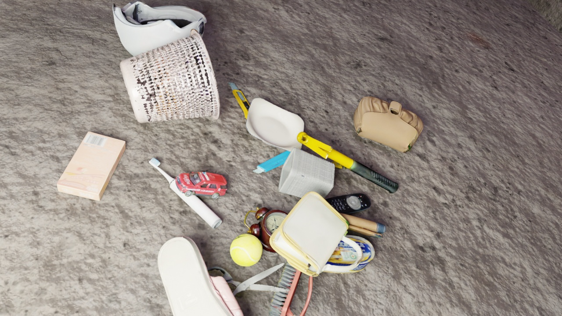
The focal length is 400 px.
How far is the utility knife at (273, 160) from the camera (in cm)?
103.5
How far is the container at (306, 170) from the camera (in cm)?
98.1
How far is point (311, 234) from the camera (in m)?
0.80
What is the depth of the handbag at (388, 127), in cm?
120.1
